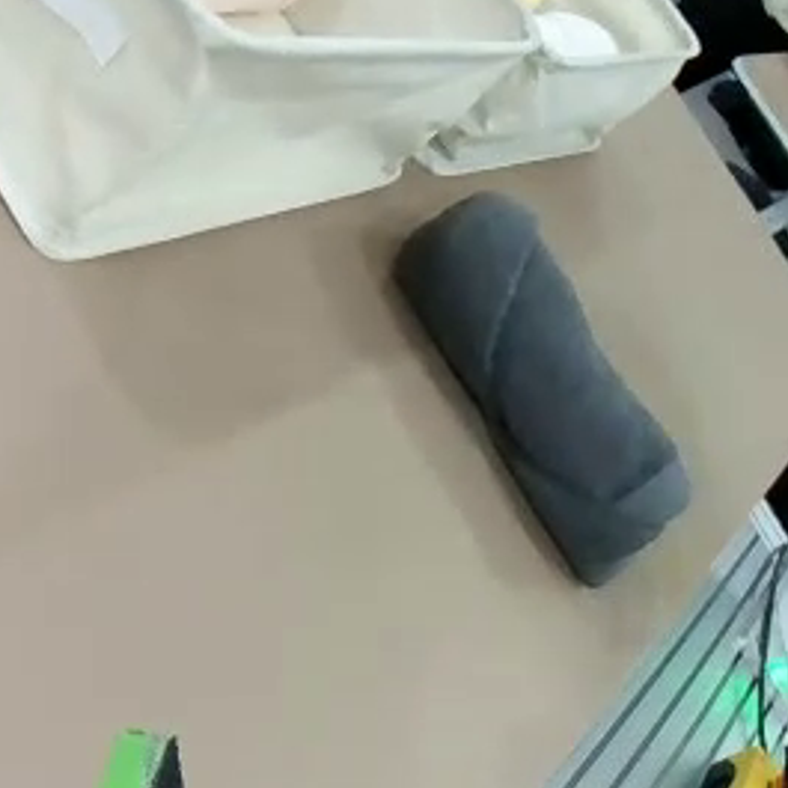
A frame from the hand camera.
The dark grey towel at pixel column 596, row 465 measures 7.2 centimeters across.
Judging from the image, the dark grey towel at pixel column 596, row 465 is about 20.7 centimeters long.
